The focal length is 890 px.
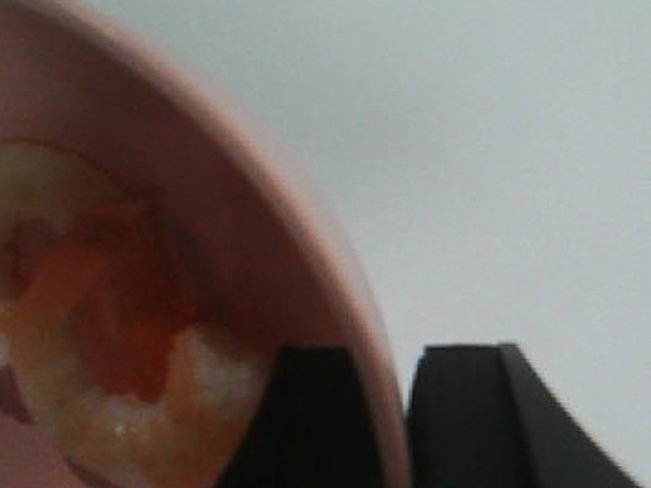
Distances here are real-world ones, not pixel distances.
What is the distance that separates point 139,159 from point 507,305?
0.15 meters

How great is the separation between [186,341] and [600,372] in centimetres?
15.5

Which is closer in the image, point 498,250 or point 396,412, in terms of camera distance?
point 396,412

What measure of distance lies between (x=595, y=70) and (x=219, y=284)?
0.536 feet

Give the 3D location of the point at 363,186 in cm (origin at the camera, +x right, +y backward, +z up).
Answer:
(1.1, -26.4, 1.7)

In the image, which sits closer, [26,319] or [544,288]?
[26,319]

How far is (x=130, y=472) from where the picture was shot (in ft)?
0.51

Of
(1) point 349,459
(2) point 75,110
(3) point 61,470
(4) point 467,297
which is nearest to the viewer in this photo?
(1) point 349,459

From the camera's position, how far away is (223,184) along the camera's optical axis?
0.473 feet

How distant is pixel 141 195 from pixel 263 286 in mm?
26

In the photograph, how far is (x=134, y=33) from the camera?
0.25 m

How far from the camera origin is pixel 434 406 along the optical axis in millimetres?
97

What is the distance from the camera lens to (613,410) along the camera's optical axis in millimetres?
267

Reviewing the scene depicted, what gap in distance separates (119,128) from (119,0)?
13.0 cm

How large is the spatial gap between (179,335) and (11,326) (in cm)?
2.8

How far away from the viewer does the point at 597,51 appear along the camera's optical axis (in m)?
0.27

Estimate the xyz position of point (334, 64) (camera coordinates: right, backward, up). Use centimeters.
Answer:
(0.3, -26.4, 5.4)

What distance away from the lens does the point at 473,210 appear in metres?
0.27

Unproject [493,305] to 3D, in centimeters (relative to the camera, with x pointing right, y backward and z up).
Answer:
(5.0, -26.5, -1.8)

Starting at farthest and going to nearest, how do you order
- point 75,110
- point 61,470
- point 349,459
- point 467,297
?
1. point 467,297
2. point 61,470
3. point 75,110
4. point 349,459

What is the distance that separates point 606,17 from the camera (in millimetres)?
268

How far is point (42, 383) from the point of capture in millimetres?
158

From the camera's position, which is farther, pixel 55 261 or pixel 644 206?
pixel 644 206
